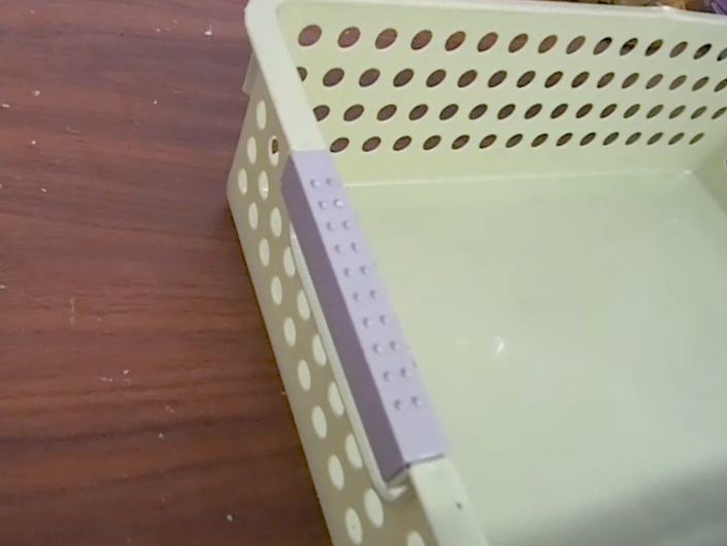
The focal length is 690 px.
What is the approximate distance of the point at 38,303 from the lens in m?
0.218

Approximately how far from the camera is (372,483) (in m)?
0.171

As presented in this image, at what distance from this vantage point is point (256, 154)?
0.727 feet

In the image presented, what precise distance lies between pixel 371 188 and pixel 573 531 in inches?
5.62

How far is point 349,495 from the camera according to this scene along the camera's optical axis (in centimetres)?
19.6

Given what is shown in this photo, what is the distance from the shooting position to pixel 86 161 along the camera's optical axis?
0.256 meters

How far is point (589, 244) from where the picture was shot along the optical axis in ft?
1.116

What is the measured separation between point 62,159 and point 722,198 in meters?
0.339

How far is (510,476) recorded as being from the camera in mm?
253

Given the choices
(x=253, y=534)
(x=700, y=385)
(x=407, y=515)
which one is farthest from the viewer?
(x=700, y=385)

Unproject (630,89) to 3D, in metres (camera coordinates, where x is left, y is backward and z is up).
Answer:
(-0.120, -0.342, 0.080)

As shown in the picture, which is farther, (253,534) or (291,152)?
(253,534)

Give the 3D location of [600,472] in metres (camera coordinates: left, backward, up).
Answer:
(-0.083, -0.270, -0.067)

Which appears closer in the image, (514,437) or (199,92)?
(514,437)

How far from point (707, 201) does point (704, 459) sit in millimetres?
156

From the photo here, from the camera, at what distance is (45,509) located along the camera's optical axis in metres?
0.186

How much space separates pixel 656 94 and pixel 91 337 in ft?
0.926

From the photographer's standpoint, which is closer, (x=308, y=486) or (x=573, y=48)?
(x=308, y=486)

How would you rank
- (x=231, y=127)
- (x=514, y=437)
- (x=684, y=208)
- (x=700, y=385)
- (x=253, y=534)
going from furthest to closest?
(x=684, y=208)
(x=700, y=385)
(x=231, y=127)
(x=514, y=437)
(x=253, y=534)

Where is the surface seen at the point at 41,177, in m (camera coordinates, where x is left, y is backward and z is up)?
(0.123, -0.245, 0.033)

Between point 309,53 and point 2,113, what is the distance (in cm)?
12.5

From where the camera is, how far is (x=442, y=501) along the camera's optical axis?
0.142 metres

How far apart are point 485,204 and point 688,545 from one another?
14.4 centimetres
